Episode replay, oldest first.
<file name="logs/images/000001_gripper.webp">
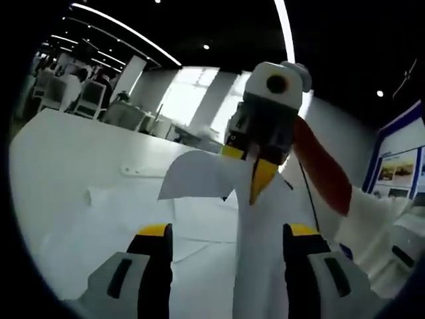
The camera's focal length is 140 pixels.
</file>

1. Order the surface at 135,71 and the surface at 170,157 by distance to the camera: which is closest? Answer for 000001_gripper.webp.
surface at 170,157
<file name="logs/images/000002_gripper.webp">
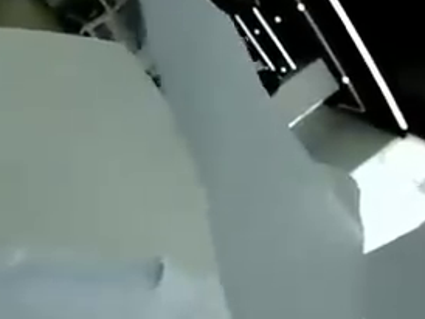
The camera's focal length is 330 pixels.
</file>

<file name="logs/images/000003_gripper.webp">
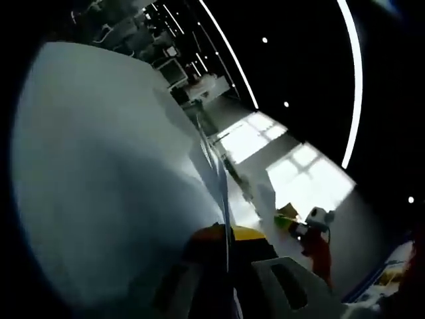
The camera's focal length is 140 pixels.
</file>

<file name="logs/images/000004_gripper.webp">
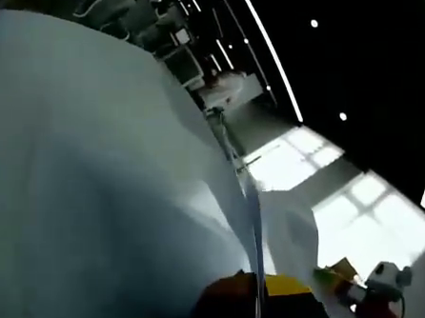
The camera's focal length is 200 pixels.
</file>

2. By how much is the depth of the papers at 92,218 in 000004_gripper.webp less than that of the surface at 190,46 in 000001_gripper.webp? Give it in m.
2.79
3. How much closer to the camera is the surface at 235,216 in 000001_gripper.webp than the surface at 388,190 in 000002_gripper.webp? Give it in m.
3.24
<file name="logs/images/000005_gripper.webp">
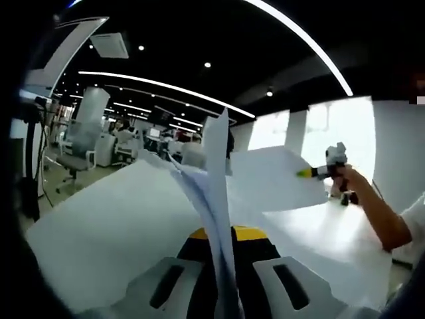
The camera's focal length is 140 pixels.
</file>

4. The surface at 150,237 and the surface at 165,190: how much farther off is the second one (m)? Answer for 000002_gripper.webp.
0.13
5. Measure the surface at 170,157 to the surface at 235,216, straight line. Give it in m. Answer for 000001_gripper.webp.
0.47
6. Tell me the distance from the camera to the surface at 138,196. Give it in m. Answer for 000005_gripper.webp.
0.25
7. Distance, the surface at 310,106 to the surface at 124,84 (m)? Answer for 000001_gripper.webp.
5.92
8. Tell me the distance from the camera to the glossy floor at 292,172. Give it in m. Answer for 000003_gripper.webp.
2.84
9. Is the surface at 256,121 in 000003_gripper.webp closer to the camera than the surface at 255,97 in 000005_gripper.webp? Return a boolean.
false
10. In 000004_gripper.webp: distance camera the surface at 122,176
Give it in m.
0.16
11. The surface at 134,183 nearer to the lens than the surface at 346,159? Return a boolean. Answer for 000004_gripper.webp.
true
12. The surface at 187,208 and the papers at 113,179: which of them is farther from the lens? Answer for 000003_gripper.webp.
surface at 187,208
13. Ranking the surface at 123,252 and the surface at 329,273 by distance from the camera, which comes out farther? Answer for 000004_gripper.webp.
surface at 329,273
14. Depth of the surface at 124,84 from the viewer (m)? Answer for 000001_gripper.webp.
3.65
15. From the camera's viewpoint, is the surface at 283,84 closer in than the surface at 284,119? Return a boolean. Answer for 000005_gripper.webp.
true
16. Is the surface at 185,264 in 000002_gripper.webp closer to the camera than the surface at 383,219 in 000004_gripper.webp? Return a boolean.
true
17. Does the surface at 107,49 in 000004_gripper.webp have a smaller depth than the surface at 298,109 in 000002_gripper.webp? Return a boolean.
true
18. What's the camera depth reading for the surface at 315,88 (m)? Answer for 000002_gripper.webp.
5.77
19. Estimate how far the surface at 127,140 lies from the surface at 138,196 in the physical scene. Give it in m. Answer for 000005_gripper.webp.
3.37
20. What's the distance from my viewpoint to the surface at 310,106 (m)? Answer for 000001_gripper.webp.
2.19
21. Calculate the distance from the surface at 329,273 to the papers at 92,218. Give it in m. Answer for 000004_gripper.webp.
0.35
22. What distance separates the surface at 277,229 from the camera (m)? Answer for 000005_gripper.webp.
0.27
